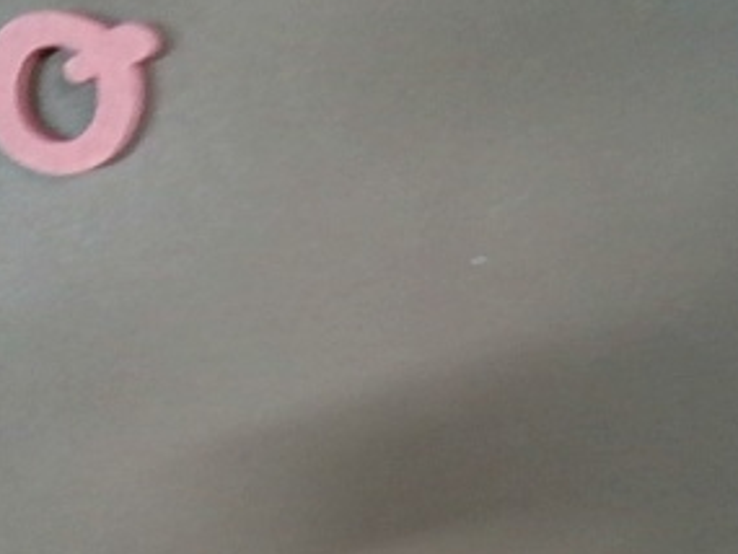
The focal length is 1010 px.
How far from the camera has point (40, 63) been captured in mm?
211

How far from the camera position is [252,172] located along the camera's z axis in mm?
217

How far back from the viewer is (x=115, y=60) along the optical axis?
0.671 ft

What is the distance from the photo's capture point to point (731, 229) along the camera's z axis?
219 millimetres

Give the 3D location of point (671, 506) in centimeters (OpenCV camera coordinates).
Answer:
(6.9, 5.3, 23.0)

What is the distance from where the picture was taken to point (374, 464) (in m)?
0.228

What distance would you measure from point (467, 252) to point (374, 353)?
3.0 cm

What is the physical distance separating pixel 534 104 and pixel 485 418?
2.67 inches

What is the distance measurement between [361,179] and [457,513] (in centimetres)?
7.9

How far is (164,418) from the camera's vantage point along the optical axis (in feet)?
0.742

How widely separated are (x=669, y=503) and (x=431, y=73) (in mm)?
110

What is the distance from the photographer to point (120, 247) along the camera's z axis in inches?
8.63

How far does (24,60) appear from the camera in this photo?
0.205m

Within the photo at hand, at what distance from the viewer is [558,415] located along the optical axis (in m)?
0.226

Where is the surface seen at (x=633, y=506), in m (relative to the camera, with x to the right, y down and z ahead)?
(0.060, 0.053, 0.230)

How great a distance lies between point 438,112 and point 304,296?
0.156ft

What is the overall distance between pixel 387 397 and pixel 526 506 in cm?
4.2

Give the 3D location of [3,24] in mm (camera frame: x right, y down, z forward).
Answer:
(-76, -52, 211)
